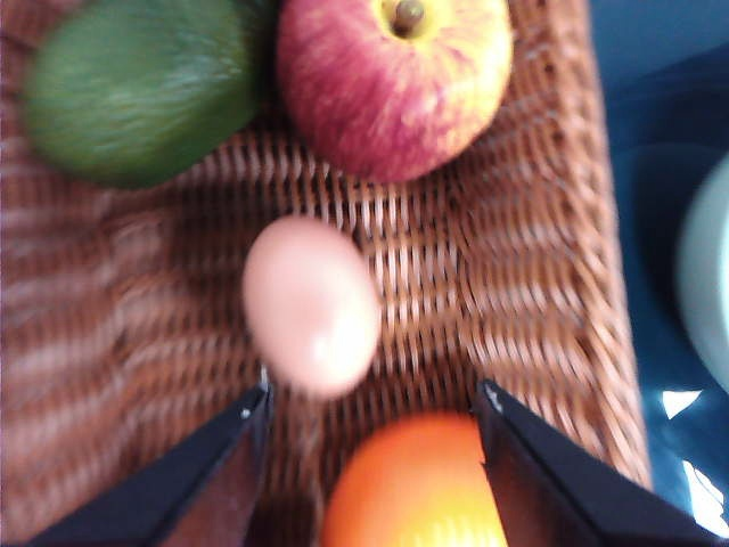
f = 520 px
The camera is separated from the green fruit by 13.8 centimetres.
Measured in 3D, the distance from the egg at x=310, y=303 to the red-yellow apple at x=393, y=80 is 6.9 centimetres.
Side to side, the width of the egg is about 4.5 centimetres.
